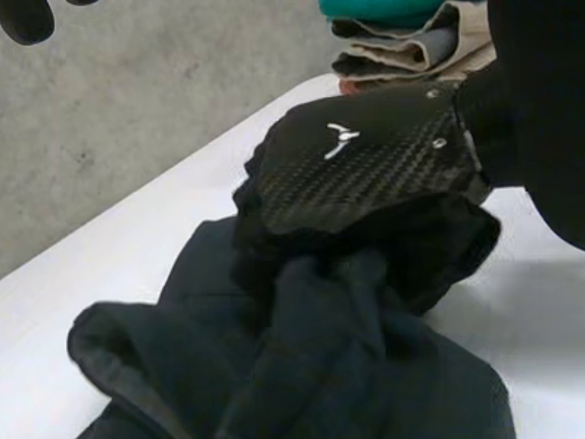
[INFO] camera-to-pixel <226, 134> distance: 86.1 centimetres.
[INFO] spatial distance pixel <128, 67> to pixel <226, 134>: 17.9 centimetres.
[INFO] deeper of pixel <398, 55> and pixel <285, 41>: Pixel <285, 41>.
[INFO] d_depth(pixel <128, 67>, pixel <80, 310>): 24.5 centimetres.
[INFO] depth reading for pixel <341, 251>: 25.1 centimetres.
